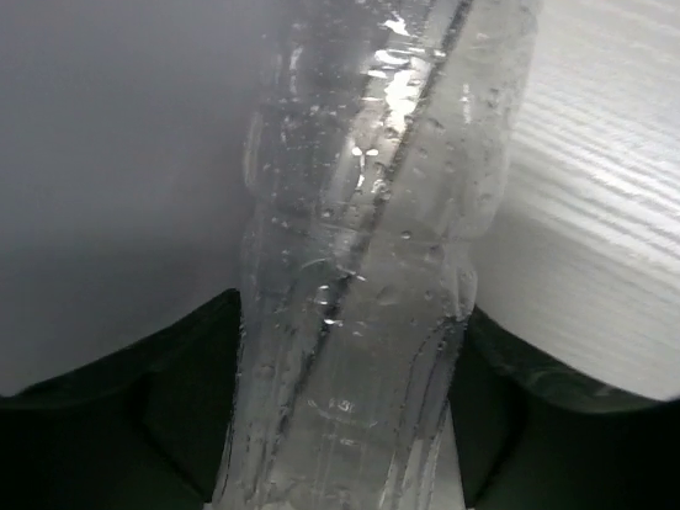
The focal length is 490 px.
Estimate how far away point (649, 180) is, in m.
0.130
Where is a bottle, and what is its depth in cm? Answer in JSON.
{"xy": [400, 46], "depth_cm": 13.5}
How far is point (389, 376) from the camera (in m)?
0.143
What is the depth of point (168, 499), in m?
0.091
